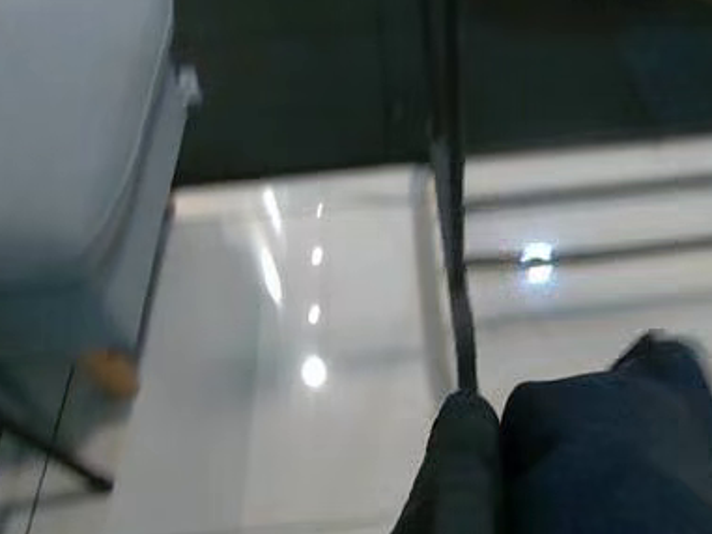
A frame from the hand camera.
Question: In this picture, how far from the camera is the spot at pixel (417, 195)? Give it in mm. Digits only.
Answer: 1223

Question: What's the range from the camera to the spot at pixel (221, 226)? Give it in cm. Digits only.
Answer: 123.4

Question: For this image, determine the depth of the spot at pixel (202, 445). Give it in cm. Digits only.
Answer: 95.8

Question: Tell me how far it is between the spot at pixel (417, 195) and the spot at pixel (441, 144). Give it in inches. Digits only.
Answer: 6.0

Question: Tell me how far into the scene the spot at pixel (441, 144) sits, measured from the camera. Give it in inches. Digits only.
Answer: 42.7

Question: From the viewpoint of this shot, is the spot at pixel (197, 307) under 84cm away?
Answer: no

